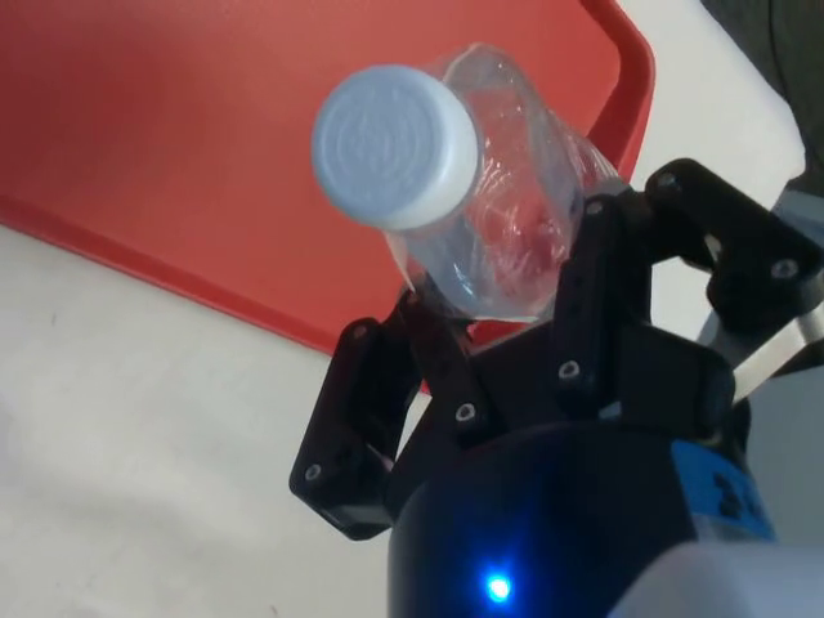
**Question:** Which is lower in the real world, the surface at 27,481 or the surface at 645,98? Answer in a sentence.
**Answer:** It's the surface at 27,481.

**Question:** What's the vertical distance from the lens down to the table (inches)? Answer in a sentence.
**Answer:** The camera is at 14.3 inches.

